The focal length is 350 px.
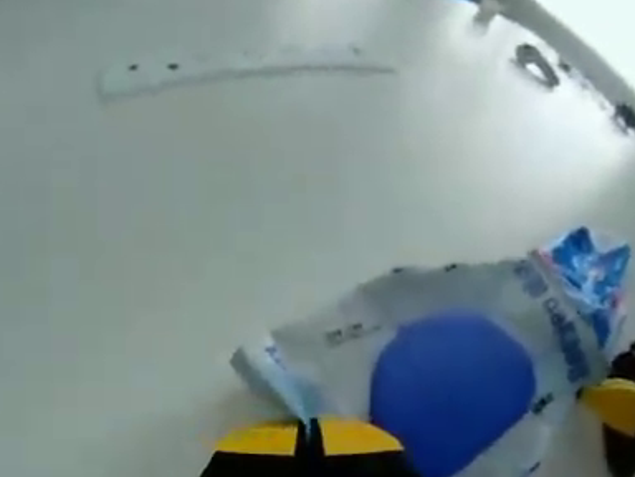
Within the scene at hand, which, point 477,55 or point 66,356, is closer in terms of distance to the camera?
point 66,356

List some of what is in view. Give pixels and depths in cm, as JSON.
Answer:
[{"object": "white table", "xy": [33, 242], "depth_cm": 14.0}]

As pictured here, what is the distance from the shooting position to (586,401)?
17.7 cm

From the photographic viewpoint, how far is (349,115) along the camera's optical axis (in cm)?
26.8

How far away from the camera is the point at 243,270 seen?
0.548ft

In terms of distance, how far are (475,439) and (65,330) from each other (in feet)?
0.635

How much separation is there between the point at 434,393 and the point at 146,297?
0.137 m

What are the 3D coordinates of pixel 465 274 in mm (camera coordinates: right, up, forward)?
(85, -19, 188)

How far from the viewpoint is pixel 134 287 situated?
0.479 ft

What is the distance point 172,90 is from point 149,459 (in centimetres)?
24.0

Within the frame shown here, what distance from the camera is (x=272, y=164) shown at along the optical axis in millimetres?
212

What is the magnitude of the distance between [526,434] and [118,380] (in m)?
0.203

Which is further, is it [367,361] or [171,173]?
[171,173]

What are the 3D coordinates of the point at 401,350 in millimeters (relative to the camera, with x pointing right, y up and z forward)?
(38, -49, 149)

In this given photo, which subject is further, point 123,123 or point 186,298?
point 123,123

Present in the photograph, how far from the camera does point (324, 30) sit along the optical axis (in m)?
0.367

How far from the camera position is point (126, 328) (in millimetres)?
134

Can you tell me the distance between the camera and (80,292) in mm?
136
